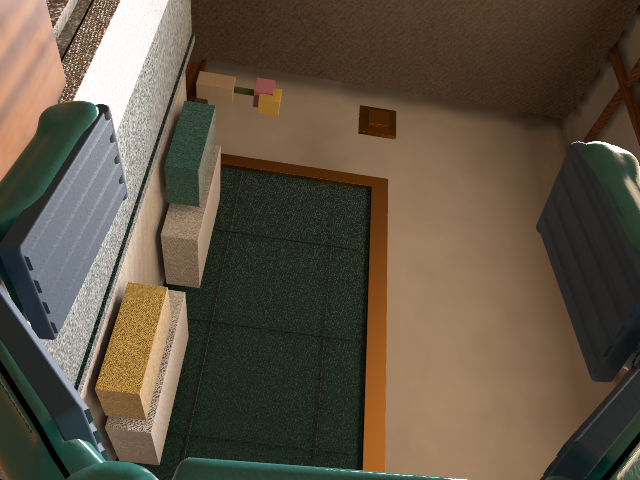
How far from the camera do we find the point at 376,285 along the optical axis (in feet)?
10.310

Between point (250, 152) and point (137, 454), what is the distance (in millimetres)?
2083

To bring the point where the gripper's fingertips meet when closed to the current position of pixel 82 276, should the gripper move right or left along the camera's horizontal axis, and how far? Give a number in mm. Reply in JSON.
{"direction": "left", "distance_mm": 51}

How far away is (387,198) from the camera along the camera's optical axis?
11.496 feet

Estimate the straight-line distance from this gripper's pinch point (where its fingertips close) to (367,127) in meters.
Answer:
3.413

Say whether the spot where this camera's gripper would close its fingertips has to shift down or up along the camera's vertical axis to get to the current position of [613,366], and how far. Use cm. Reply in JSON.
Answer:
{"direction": "down", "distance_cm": 3.9}

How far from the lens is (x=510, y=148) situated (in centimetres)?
423.2

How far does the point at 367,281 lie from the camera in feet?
10.440

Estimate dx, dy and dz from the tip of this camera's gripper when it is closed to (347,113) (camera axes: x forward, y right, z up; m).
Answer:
(4.069, 0.188, 0.865)

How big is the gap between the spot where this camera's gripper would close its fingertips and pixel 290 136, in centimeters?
392.2

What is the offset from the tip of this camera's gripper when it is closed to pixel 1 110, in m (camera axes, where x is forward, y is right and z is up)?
(0.297, -0.232, 0.076)

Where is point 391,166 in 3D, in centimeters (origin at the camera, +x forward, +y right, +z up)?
(396.6, 47.0, 48.3)

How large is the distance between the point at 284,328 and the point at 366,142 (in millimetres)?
1629

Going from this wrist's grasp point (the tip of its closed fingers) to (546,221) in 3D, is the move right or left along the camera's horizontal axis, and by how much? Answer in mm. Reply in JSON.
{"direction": "right", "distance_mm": 48}

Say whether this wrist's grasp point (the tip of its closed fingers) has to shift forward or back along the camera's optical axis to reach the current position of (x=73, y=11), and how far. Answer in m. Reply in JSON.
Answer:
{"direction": "forward", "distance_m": 1.298}

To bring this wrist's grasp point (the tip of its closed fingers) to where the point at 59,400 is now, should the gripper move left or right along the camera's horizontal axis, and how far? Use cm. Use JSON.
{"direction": "left", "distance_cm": 3.7}

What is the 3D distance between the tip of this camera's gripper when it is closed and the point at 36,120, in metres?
0.436

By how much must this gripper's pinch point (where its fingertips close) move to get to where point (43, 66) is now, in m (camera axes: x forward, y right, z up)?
(0.357, -0.229, 0.125)

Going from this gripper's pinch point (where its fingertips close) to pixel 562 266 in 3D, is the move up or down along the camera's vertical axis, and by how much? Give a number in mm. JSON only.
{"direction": "down", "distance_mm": 22}

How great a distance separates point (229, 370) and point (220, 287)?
0.448 m
